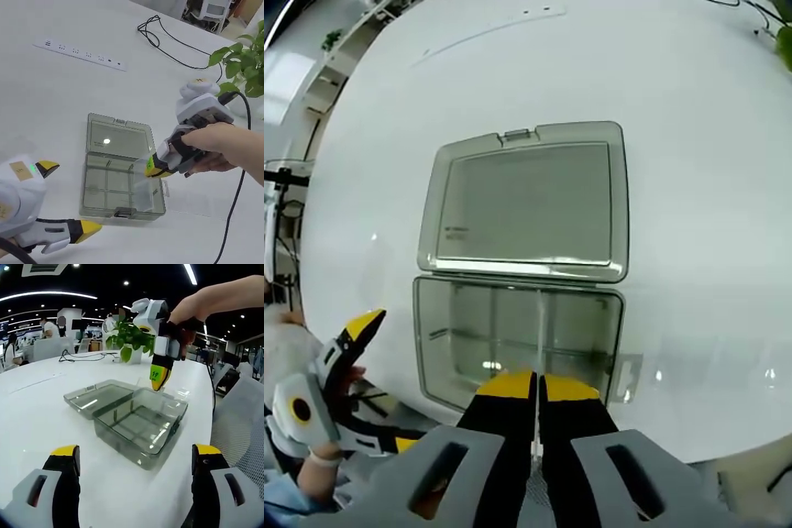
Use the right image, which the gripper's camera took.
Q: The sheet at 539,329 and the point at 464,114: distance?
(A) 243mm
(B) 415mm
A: (A) 243mm
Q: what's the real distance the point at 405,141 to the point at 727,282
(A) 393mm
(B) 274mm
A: (A) 393mm
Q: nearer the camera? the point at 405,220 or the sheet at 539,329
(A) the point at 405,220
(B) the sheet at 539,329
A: (B) the sheet at 539,329
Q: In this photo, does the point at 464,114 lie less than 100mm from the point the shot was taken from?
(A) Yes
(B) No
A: (B) No
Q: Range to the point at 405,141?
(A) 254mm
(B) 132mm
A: (A) 254mm
